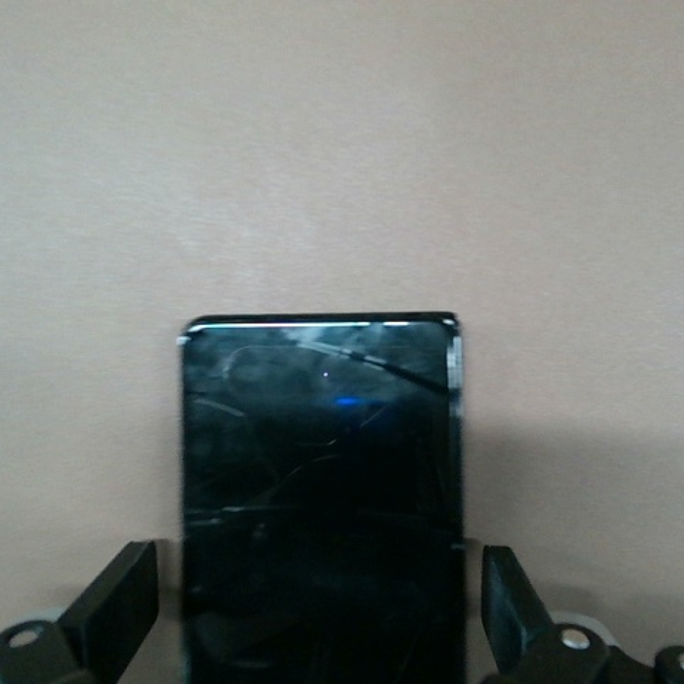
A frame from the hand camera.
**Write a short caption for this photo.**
A glossy black phone lies between two black gripper fingers.

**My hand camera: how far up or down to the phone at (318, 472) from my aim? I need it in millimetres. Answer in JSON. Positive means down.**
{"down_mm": -32}

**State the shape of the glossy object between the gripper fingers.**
Rectangular with rounded corners

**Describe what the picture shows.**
A shiny black phone with reflections on its surface lies on a plain beige surface, with a black gripper finger on either side of it.

